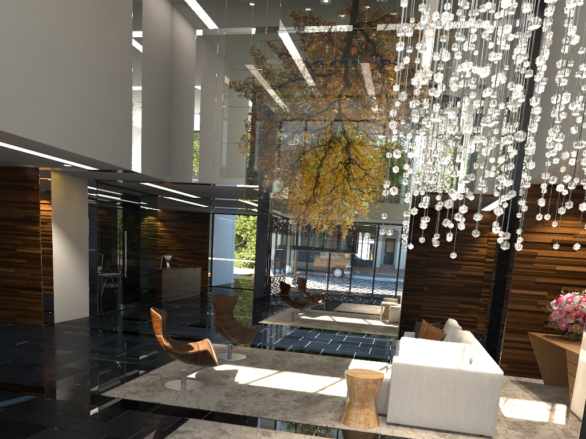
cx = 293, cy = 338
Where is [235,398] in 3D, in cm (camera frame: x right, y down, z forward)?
(-64, 67, 552)

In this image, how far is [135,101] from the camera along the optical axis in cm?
816

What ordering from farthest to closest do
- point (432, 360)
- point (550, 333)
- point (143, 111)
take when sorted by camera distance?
point (143, 111) → point (550, 333) → point (432, 360)

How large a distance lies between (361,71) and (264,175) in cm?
217

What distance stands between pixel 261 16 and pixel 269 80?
1.70 m

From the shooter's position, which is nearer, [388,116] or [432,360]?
[432,360]

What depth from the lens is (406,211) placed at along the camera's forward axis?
3113 mm

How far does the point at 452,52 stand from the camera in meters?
7.30

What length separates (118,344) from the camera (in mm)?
7881

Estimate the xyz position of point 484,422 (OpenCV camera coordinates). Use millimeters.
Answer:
(1842, 814, 4734)

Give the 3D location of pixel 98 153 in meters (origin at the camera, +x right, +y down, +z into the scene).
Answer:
(-2.89, -2.74, 7.33)

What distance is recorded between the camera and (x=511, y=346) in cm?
734

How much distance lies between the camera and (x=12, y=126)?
573 cm

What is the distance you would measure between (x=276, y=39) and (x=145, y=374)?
5.66m

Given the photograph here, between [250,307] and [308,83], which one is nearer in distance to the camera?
[308,83]

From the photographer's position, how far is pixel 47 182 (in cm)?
885

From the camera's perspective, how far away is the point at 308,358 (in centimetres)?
773

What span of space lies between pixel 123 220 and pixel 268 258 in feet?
13.5

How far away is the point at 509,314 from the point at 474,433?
10.4ft

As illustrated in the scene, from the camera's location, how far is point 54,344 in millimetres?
7597

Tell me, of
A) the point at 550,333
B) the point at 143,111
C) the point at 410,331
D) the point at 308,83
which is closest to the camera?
the point at 550,333

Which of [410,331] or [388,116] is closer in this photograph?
[388,116]

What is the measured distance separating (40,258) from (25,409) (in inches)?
197
